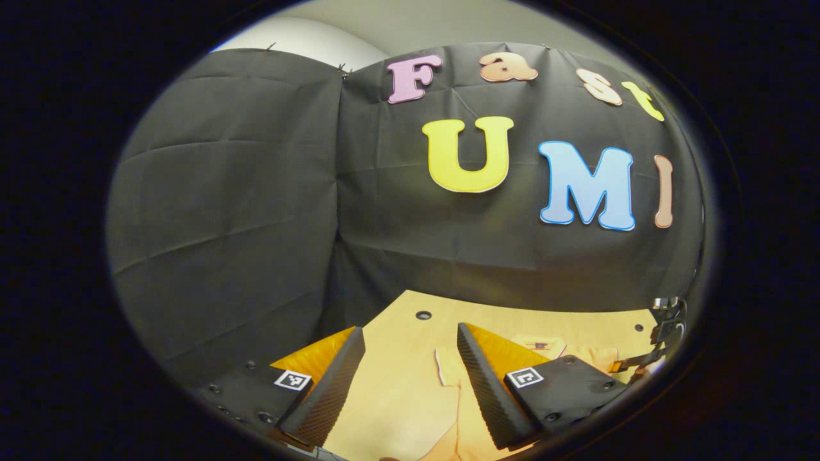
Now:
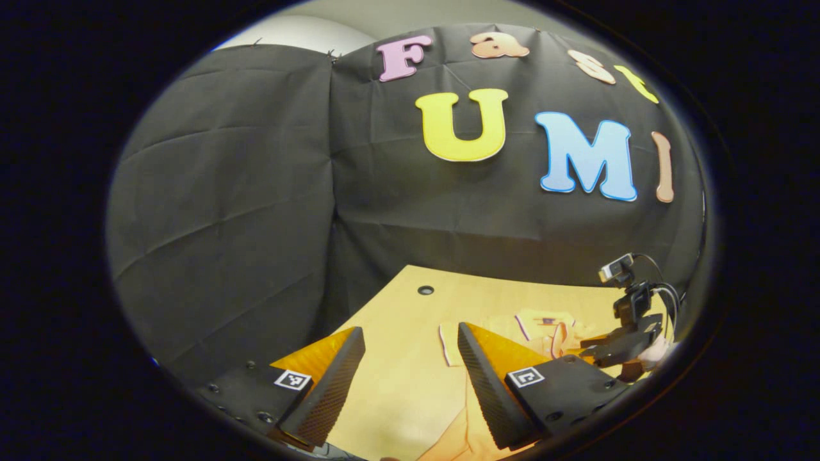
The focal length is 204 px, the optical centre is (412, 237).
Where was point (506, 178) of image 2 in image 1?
[506, 209]
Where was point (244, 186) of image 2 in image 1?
[250, 202]
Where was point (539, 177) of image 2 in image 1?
[539, 209]
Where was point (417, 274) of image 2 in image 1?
[415, 300]
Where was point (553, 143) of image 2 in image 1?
[555, 174]
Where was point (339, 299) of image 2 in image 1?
[336, 320]
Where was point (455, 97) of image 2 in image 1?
[461, 125]
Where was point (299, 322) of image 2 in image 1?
[296, 337]
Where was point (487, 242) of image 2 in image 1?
[485, 270]
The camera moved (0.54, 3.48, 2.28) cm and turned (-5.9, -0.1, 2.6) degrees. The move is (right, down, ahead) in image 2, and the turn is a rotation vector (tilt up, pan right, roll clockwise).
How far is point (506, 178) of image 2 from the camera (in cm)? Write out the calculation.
Same point in image 1: (506, 209)
Lens distortion: too large to triangulate
Depth ≈ 62.5 cm
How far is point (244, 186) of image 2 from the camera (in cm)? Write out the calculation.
Same point in image 1: (250, 202)
Lens distortion: too large to triangulate
Depth ≈ 55.0 cm
